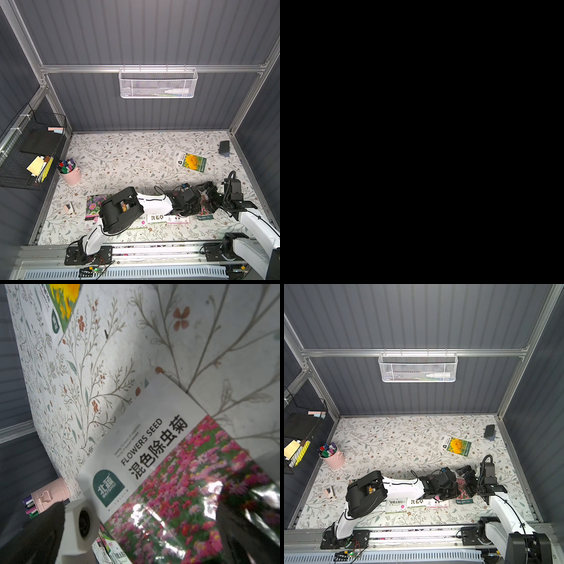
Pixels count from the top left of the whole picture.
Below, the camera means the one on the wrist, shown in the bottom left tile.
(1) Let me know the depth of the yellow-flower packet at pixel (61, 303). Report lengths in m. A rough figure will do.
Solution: 0.19 m
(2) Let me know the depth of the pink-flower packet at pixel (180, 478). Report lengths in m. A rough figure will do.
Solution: 0.11 m
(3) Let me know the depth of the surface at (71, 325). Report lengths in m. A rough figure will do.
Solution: 0.19 m
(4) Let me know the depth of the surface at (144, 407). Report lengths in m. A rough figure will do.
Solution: 0.13 m
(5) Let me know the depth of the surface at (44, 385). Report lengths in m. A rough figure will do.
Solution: 0.39 m
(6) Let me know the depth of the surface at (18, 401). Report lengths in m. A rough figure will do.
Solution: 0.68 m
